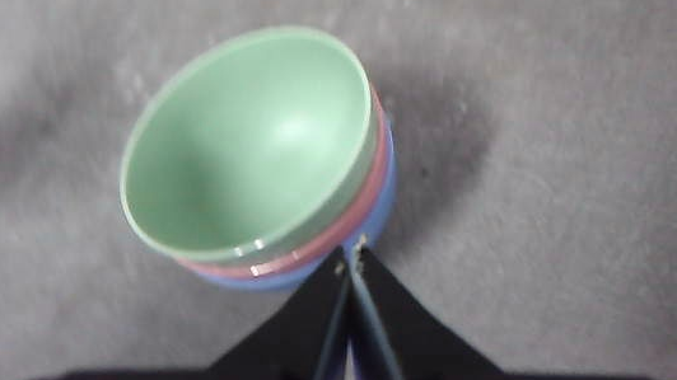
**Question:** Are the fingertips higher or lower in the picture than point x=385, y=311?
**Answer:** higher

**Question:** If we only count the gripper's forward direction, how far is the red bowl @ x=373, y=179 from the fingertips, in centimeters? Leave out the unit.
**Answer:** 16.1

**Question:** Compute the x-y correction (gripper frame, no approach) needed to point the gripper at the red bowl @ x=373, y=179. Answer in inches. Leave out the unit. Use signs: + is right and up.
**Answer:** (0.5, -2.0)

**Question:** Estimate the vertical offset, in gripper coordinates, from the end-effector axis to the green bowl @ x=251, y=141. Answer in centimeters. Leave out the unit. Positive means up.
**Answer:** -6.3

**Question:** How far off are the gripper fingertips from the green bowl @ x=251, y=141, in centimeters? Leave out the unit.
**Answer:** 26.3

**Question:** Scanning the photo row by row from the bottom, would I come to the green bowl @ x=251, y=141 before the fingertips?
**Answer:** no

